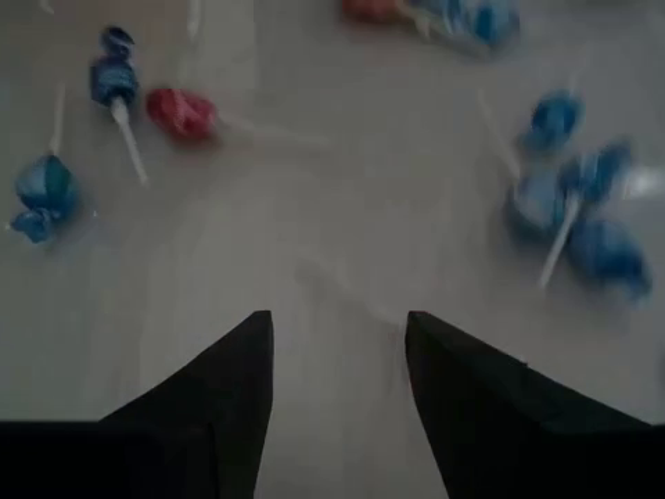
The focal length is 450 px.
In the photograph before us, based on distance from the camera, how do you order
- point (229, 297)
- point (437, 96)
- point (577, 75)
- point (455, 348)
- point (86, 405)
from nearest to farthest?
point (455, 348) → point (86, 405) → point (229, 297) → point (437, 96) → point (577, 75)

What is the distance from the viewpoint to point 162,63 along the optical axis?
0.716 feet

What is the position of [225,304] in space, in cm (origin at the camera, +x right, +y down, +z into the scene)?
(-3.9, 2.0, 16.0)

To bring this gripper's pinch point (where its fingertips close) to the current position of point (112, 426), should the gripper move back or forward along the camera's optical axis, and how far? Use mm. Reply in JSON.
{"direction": "back", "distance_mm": 76}

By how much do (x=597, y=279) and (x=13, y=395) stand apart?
0.209 metres

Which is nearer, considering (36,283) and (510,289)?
(36,283)

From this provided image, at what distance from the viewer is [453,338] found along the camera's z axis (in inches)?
3.52

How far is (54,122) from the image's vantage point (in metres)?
0.192

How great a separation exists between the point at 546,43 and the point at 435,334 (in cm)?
23.9

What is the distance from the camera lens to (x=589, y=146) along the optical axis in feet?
0.733

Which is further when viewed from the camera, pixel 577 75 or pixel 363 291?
pixel 577 75

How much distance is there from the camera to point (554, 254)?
0.179 meters

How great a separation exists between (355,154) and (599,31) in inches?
7.25

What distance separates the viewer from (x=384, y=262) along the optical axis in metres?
0.177

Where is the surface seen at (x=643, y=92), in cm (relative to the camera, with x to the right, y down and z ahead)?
(16.4, -8.4, 24.9)

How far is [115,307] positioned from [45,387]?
1.30 inches

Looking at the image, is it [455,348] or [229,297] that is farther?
[229,297]

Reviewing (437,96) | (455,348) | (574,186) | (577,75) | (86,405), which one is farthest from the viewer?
(577,75)

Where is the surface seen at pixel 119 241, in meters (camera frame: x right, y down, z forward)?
(-0.082, -0.003, 0.167)

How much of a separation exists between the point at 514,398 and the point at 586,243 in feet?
0.438

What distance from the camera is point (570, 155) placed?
21.8 centimetres

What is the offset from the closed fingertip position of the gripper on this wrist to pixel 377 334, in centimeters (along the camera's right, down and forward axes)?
(1.3, 1.1, 5.2)

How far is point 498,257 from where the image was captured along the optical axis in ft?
0.605

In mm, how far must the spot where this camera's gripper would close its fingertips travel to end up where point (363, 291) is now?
61

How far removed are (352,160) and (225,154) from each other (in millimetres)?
56

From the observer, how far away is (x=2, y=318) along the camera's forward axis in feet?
0.481

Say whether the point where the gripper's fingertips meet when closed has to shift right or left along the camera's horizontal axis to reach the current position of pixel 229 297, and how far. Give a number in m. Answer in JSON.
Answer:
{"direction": "left", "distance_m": 0.040}
